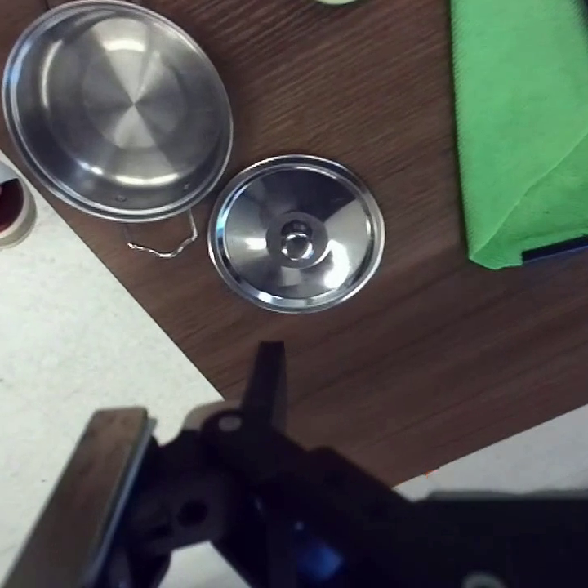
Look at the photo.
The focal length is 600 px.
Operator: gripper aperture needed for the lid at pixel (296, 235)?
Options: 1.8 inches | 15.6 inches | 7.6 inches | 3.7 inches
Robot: 3.7 inches
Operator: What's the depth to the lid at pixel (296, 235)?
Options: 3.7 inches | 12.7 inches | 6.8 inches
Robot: 12.7 inches
